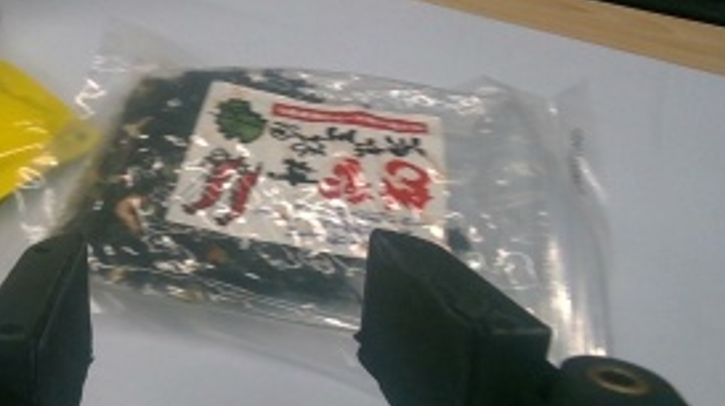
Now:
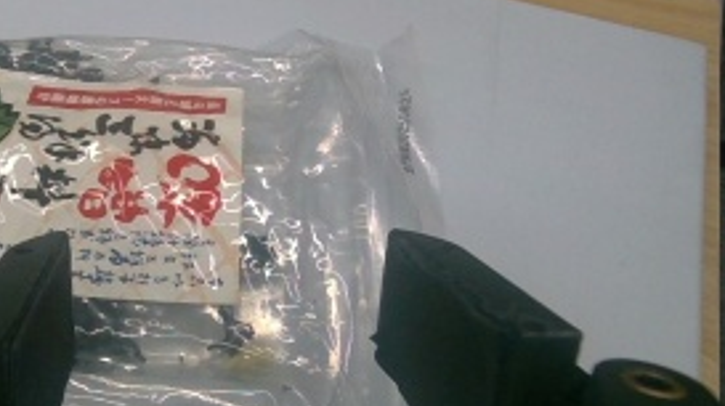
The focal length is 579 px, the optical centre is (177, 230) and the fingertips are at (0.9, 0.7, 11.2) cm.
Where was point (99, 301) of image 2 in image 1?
[336, 256]
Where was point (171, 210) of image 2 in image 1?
[391, 198]
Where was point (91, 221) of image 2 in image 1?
[329, 201]
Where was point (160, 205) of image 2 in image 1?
[382, 194]
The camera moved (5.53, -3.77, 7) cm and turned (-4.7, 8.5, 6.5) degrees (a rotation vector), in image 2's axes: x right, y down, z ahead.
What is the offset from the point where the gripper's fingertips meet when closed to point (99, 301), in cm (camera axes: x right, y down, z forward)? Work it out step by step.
In image 1: (336, 256)
Lens distortion: small
With the camera's turn undone = (336, 256) rotated by (4.7, -8.5, -6.5) degrees = (246, 196)
Parallax in x = 246 - 99 = 147 px
Pixels from centre = 246 - 177 = 69 px
Depth = (focal length * move right - pixels from centre * move ahead) / parallax = (579 * 5.53 - 69 * 7) / 147 = (3201.87 - 483) / 147 = 2718.87 / 147 = 18.5 cm
Right of the camera = (x - centre x) * depth / focal length = (99 - 177) * 18.5 / 579 = -2.5 cm
Down from the camera = (y - centre y) * depth / focal length = (301 - 230) * 18.5 / 579 = 2.3 cm
Offset = (right, down, depth) - fingertips = (-2.5, 2.3, 18.5) - (0.9, 0.7, 11.2) = (-3.4, 1.6, 7.3) cm
If I closed now, would that point be between the fingertips? no
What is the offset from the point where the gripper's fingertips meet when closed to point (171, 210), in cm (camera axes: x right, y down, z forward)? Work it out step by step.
In image 1: (391, 198)
Lens distortion: small
With the camera's turn undone = (391, 198) rotated by (4.7, -8.5, -6.5) degrees = (292, 134)
Parallax in x = 292 - 171 = 121 px
Pixels from centre = 292 - 177 = 115 px
Depth = (focal length * move right - pixels from centre * move ahead) / parallax = (579 * 5.53 - 115 * 7) / 121 = (3201.87 - 805) / 121 = 2396.87 / 121 = 19.8 cm
Right of the camera = (x - centre x) * depth / focal length = (171 - 177) * 19.8 / 579 = -0.2 cm
Down from the camera = (y - centre y) * depth / focal length = (210 - 230) * 19.8 / 579 = -0.7 cm
Offset = (right, down, depth) - fingertips = (-0.2, -0.7, 19.8) - (0.9, 0.7, 11.2) = (-1.1, -1.4, 8.6) cm
If I closed now, would that point be between the fingertips? no
